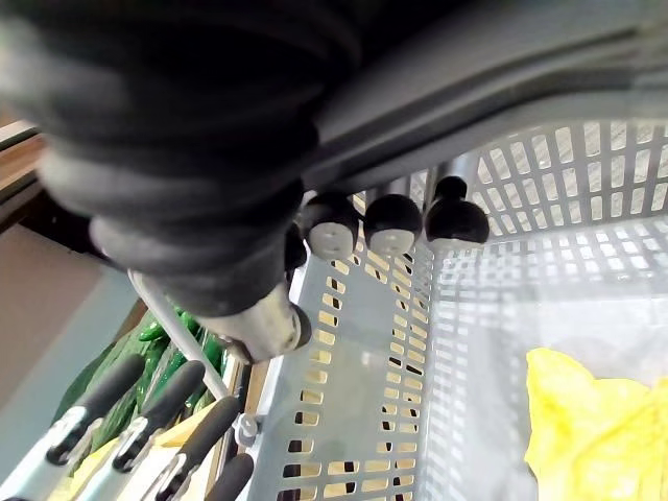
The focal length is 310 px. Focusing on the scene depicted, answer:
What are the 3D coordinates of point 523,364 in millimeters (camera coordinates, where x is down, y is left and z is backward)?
(85, -164, -262)

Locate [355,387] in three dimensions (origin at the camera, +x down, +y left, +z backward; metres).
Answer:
(0.089, -0.021, -0.225)

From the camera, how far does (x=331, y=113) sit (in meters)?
0.065

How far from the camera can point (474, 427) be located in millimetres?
265

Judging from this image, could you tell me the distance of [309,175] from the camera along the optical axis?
83 mm

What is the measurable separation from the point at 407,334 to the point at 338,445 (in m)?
0.117

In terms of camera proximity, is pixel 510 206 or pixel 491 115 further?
pixel 510 206

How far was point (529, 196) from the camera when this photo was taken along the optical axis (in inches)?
10.26

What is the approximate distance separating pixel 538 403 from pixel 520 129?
0.227 metres

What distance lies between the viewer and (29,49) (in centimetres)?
3.7

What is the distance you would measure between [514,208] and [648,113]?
233 mm

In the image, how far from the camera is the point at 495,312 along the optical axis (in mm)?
295

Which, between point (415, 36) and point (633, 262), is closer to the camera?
point (415, 36)

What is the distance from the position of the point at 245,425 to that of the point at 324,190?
12.9 centimetres

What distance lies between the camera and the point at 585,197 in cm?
24.8

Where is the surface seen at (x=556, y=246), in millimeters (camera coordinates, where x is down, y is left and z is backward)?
(-14, -207, -282)

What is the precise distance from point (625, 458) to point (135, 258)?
26.2 cm

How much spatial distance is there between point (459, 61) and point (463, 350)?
0.289 m

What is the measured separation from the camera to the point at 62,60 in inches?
1.47

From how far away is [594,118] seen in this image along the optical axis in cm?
6.6

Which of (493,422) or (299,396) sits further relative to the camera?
(493,422)

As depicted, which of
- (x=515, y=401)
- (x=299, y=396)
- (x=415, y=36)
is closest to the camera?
(x=415, y=36)

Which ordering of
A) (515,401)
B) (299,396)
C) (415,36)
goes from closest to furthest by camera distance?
(415,36), (299,396), (515,401)
